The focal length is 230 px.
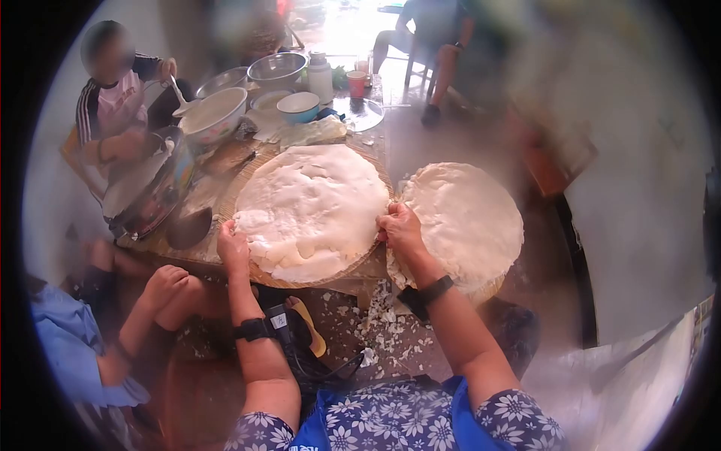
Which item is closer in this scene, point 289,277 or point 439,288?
point 439,288

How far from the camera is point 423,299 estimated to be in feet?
1.21

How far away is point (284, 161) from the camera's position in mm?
541

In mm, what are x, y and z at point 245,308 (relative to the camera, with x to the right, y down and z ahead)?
(-212, 141, 326)

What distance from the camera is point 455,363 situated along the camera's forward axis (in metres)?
0.30

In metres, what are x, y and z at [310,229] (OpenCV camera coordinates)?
(-0.124, 0.010, 0.454)

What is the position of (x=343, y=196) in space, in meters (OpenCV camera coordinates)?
(-0.060, -0.061, 0.489)

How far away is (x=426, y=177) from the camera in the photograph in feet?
2.02

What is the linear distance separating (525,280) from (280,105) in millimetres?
1294

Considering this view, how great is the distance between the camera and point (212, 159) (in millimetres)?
569

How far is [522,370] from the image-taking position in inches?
13.78

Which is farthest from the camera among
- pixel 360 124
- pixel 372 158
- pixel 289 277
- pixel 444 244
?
pixel 360 124

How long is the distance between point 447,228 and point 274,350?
46.9cm

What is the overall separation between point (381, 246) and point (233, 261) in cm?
29.1

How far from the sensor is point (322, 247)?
44.0 cm

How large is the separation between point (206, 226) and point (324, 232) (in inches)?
11.97

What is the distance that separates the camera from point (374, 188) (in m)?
0.50

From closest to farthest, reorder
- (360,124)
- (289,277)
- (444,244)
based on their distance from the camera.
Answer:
(289,277) → (444,244) → (360,124)

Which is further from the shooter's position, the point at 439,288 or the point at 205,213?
the point at 205,213

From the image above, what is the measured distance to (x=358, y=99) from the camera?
0.78 meters

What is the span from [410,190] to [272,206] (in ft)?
1.14

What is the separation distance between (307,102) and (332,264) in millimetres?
517
